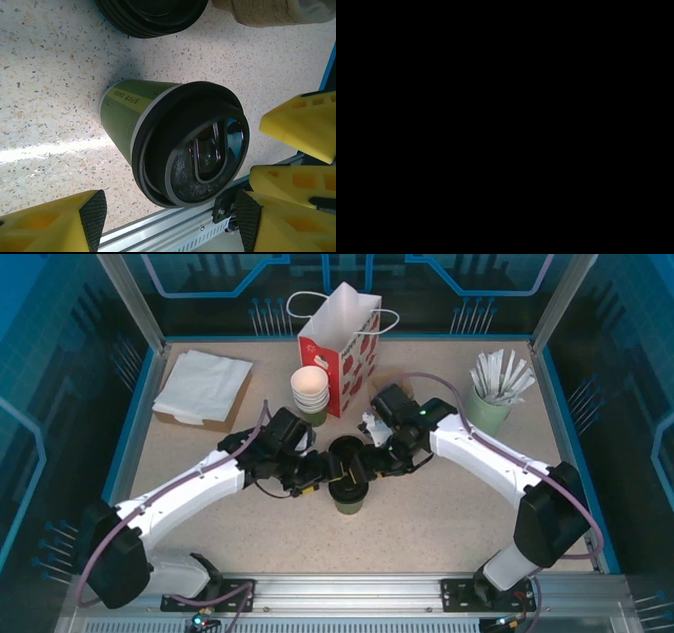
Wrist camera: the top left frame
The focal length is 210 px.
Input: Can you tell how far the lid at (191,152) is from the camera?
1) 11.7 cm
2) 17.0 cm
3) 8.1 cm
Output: 1
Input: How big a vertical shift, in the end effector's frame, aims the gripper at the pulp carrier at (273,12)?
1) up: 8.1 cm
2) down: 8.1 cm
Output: 1
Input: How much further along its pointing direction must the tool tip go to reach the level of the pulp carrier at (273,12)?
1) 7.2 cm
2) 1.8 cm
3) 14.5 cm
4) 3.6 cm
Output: 3
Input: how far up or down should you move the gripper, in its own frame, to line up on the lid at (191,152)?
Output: Up: 0.6 cm.
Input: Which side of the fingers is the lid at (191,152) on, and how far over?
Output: Right: 1.2 cm.
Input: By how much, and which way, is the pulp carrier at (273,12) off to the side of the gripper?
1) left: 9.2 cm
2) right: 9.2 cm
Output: 2
